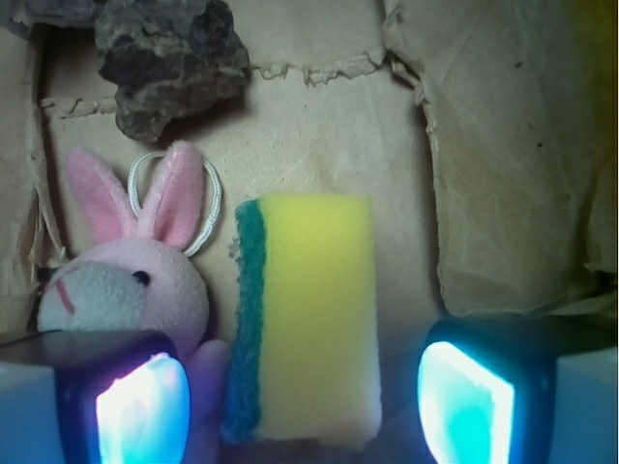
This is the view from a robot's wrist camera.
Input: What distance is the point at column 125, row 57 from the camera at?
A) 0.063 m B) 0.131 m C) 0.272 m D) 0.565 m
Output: A
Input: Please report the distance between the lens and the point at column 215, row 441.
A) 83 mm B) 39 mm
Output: A
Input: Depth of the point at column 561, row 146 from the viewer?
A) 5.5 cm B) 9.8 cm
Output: B
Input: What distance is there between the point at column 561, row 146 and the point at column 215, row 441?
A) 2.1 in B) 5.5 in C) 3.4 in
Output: B
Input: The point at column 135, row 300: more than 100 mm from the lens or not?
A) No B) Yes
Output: A
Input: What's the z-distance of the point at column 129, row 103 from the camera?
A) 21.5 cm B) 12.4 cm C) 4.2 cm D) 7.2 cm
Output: D
